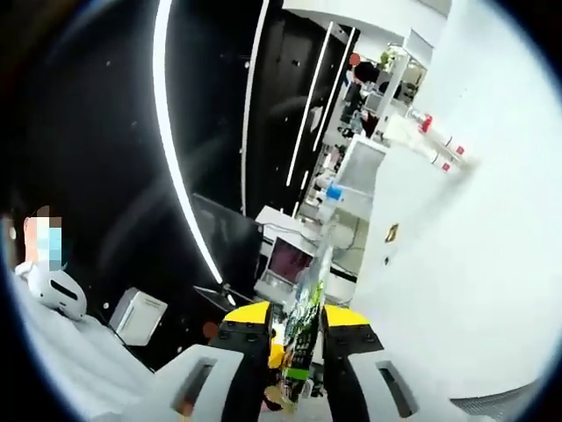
For this image, determine the depth of the surface at (277, 62).
A) 248 centimeters
B) 1055 centimeters
C) 651 centimeters
D) 402 centimeters
=> A
is the surface at (348, 206) more distant from the lens than the surface at (149, 301)
A) No
B) Yes
=> B
How far do you reckon the surface at (212, 140) is from the surface at (212, 151)?
A) 20 centimeters
B) 55 centimeters
C) 91 centimeters
D) 33 centimeters
=> A
Nearer to camera: the surface at (303, 166), or the surface at (212, 140)?
A) the surface at (303, 166)
B) the surface at (212, 140)
=> B
How far is the surface at (214, 90) from me, looking through this camera?
A) 310 centimeters
B) 520 centimeters
C) 185 centimeters
D) 872 centimeters
=> C
Estimate the real-world distance between the surface at (214, 90) and the surface at (149, 301).
A) 140 centimeters
B) 65 centimeters
C) 30 centimeters
D) 304 centimeters
=> D
Estimate the distance between the camera and the surface at (212, 151).
A) 417 centimeters
B) 253 centimeters
=> B
